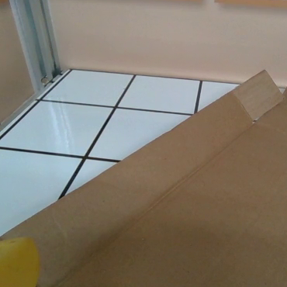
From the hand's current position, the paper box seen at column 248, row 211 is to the right.
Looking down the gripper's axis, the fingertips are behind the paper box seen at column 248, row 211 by 13.3 centimetres.
